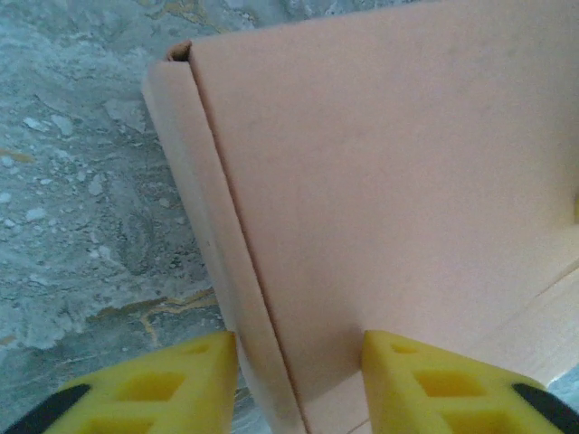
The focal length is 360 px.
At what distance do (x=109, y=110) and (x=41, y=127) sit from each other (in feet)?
0.054

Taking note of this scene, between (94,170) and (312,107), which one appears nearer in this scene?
(312,107)

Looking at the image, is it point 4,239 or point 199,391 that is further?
point 4,239

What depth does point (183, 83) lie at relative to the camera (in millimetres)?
62

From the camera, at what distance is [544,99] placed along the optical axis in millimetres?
109

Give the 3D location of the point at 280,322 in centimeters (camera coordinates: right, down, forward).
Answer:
(-0.3, 2.3, 7.9)

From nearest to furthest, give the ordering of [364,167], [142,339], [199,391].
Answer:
[199,391] → [364,167] → [142,339]

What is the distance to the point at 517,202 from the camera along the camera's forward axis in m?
0.112

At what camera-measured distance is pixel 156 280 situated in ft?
0.350

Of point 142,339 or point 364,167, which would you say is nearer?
point 364,167

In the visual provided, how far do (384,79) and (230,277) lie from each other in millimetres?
56

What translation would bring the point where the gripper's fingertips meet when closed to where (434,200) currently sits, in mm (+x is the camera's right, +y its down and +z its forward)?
(36, -40, 2)

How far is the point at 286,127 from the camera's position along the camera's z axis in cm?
7.2

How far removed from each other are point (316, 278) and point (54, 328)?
0.243ft

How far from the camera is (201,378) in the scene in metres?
0.066

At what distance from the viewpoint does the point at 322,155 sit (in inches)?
3.03

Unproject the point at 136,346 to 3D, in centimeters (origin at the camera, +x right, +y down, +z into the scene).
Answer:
(-4.8, 3.9, 10.7)

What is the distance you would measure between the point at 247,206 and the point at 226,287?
2.0cm

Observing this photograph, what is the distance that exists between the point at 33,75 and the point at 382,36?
84 millimetres

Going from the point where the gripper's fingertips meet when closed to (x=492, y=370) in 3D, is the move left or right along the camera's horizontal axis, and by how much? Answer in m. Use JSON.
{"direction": "right", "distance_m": 0.037}

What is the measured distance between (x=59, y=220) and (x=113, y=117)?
0.031 meters

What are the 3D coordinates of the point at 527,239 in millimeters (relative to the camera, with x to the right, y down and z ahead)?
(78, 7, 117)

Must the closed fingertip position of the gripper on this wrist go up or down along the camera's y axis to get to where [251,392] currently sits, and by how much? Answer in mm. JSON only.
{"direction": "down", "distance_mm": 28}

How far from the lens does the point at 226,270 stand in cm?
7.4

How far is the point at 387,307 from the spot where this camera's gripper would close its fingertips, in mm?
26

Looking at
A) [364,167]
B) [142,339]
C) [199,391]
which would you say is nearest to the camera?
[199,391]

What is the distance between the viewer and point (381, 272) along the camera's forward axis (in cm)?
9.1
